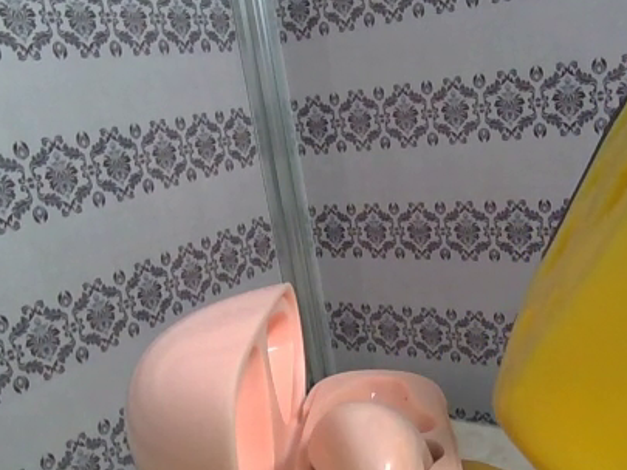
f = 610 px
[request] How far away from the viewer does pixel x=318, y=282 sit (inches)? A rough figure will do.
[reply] 32 inches
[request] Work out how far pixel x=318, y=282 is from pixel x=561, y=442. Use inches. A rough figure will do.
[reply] 30 inches
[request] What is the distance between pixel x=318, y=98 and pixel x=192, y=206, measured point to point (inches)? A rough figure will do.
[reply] 8 inches
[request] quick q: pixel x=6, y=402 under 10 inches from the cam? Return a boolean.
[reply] false
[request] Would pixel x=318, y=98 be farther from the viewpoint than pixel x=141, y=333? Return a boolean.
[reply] true
